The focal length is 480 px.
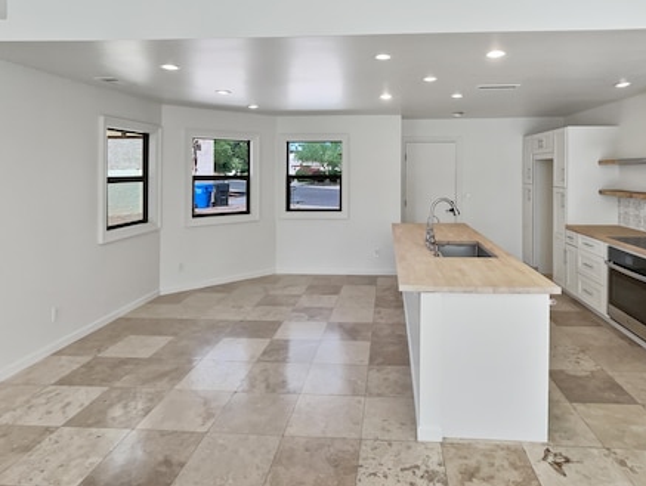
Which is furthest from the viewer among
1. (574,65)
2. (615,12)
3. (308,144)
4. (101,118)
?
(308,144)

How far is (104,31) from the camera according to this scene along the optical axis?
10.2 feet

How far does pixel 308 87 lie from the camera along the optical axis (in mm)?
4772

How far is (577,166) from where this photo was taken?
5.47 m

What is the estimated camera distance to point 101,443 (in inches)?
111

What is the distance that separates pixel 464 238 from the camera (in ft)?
15.2

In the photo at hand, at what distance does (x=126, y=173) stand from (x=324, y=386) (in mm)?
3600

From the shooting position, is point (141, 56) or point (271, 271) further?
point (271, 271)

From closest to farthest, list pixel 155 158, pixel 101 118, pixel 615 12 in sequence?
pixel 615 12, pixel 101 118, pixel 155 158

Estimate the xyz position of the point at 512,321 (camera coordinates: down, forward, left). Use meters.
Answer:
(0.45, 2.66, -1.08)

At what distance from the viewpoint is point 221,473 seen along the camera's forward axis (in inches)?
97.8

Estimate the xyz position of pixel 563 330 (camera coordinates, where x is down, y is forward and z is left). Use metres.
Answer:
(0.85, 4.52, -2.36)

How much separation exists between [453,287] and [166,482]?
176 centimetres

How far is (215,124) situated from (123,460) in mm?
4855

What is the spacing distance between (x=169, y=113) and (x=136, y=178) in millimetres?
967

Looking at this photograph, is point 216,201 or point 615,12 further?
point 216,201

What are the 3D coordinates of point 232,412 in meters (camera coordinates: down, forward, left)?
(1.09, 3.15, 0.57)

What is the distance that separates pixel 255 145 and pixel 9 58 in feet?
11.9

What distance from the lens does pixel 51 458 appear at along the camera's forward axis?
2.70 metres

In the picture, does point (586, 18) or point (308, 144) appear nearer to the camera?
point (586, 18)

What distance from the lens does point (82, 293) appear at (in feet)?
15.7

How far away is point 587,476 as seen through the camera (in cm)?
227

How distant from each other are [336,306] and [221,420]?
274 cm
